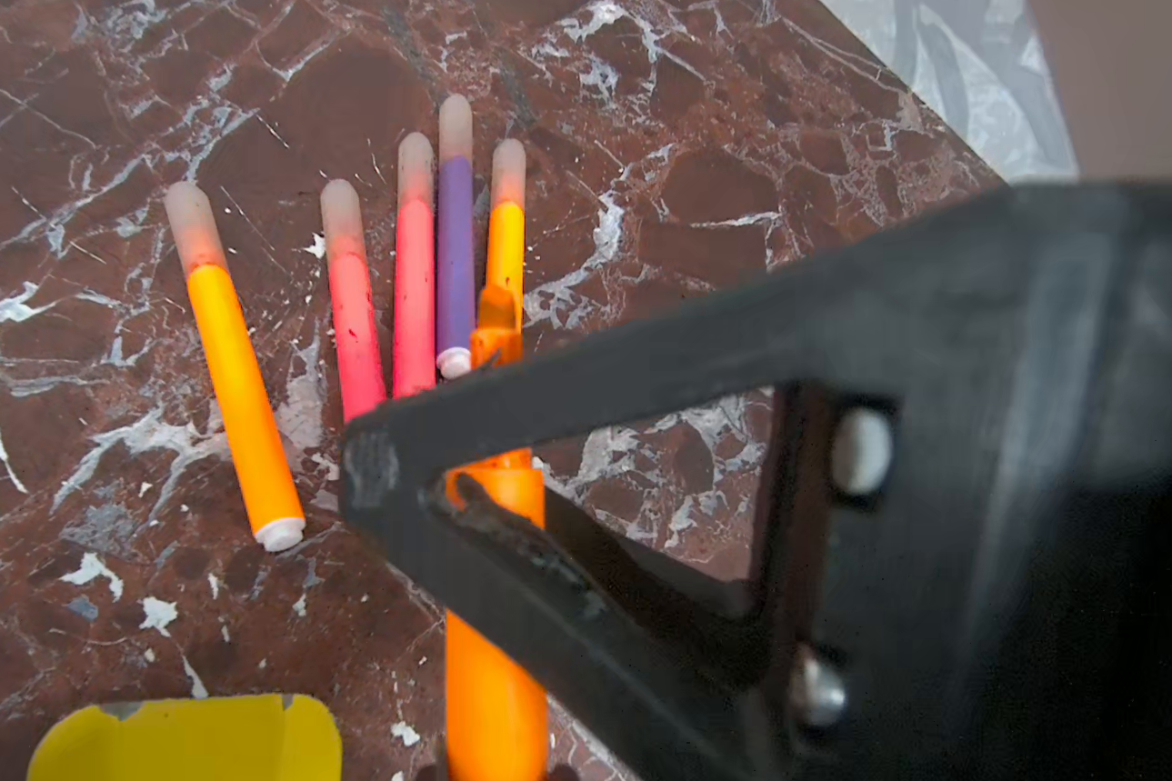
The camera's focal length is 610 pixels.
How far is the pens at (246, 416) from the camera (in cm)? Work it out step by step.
Actual size ~ 13.5 cm
Edges: (178, 184), (285, 549)
Size in the image = sqrt((285 - 178)**2 + (549 - 184)**2) = 380 px
Depth = focal length * actual size / size in the image = 610 * 13.5 / 380 = 21.7 cm
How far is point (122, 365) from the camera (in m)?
0.210
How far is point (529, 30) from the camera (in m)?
0.334
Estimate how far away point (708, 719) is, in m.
0.068
